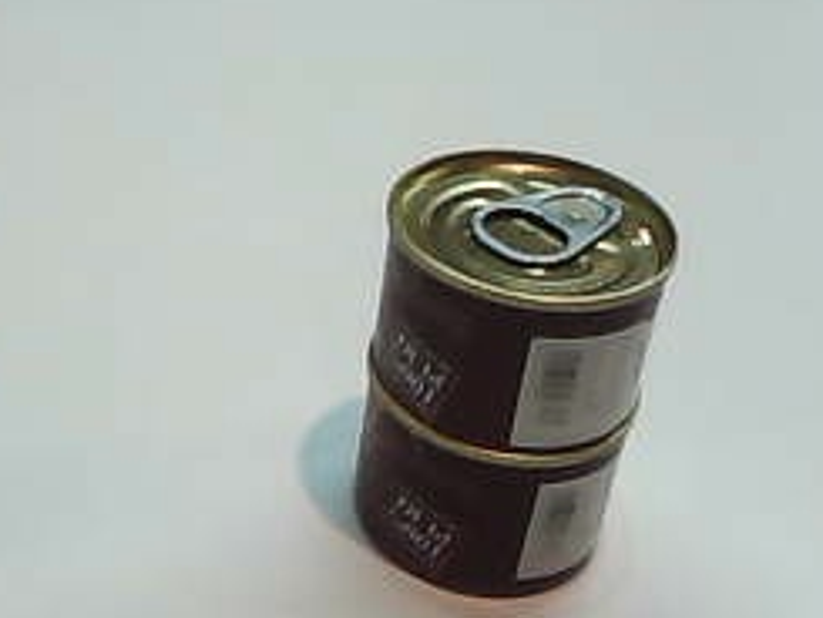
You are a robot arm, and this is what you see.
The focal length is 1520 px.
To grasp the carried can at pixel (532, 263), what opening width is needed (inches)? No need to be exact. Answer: 2
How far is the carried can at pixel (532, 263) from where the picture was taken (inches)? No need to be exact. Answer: 11
